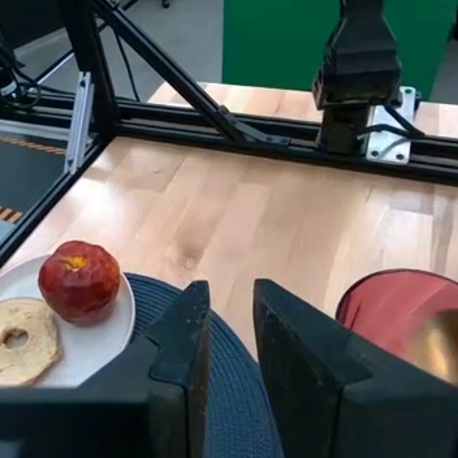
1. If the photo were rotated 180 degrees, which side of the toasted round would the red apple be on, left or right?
left
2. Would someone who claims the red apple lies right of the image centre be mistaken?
yes
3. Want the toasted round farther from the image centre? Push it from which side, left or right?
right
